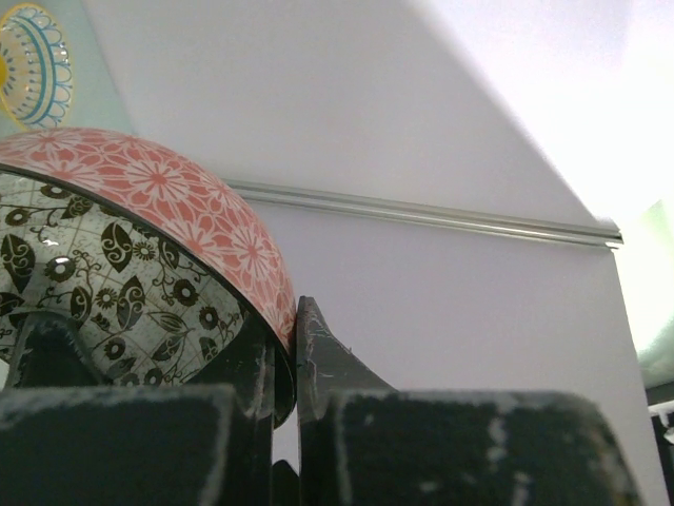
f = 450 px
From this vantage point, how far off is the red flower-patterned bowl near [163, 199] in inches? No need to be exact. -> About 4 inches from the camera.
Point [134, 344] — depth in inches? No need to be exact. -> 6 inches.
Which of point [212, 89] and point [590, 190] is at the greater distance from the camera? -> That would be point [590, 190].
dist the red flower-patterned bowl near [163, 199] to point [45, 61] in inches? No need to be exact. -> About 19 inches.
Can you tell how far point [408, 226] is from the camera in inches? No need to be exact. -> The depth is 35 inches.
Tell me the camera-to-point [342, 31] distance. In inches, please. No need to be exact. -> Around 23 inches.
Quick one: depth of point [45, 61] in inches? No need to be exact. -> That's 18 inches.
